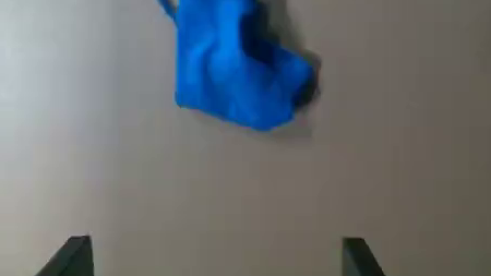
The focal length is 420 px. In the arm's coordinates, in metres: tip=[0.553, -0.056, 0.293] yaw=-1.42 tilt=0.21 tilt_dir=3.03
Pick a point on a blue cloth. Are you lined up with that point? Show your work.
Blue cloth: at (232, 63)
Where the gripper would land: (249, 70)
Error right in the picture ≈ -0.015 m
Error up in the picture ≈ 0.006 m
Picture right, in the arm's axes = (cos(yaw), sin(yaw)) = (cos(-1.42), sin(-1.42)) = (0.150, -0.989)
Picture up, in the arm's axes = (-sin(yaw), cos(yaw)) = (0.989, 0.150)
Move = error right * picture right + error up * picture up = -0.015 * (0.150, -0.989) + 0.006 * (0.989, 0.150) = (0.004, 0.016) m
New position = tip + move = (0.553, -0.056) + (0.004, 0.016) = (0.557, -0.040) m
Length of the move = sqrt(0.004^2 + 0.016^2) = 0.016 m
Lined up (within 0.02 m)? 0.016 < 0.02, so yes
